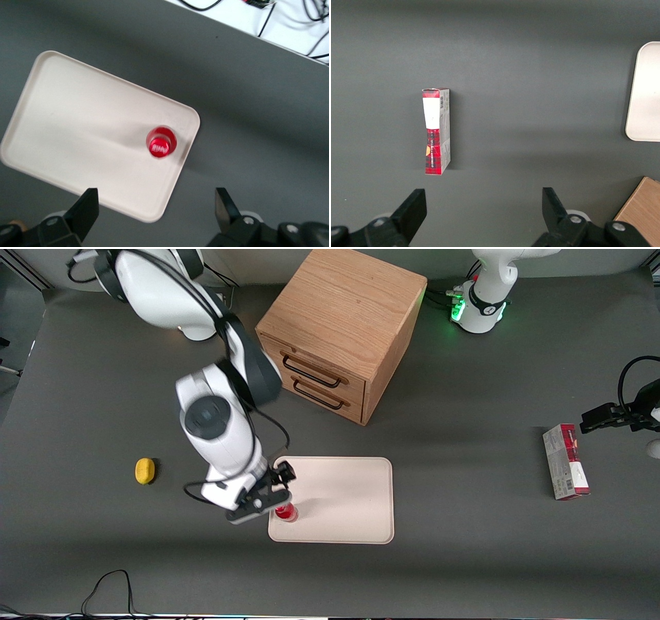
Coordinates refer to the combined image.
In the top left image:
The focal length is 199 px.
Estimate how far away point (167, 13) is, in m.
0.435
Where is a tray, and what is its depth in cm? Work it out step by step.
Position in the image: (77, 123)
Endpoints: (17, 103), (181, 170)
Size in the image = √((181 − 17)² + (170 − 103)²) = 177 px
Physical size ≈ 38.9 cm
Distance = focal length × physical size / size in the image = 199 × 38.9 / 177 = 43.7 cm
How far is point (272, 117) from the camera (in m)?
0.442
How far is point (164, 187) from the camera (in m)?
0.438
